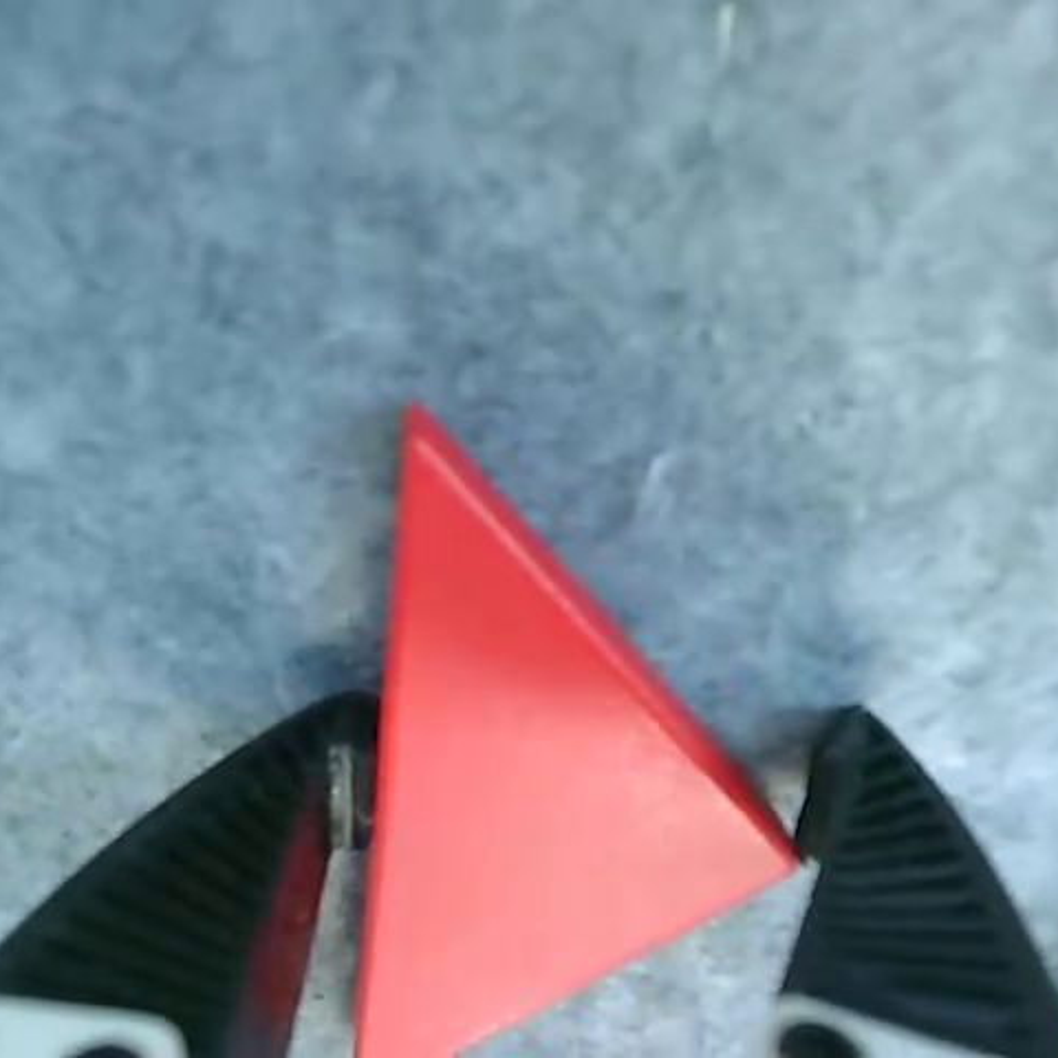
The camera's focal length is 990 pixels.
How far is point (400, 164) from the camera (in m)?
0.090
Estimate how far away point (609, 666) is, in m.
0.101
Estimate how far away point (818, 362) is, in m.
0.097
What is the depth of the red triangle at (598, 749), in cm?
10.9
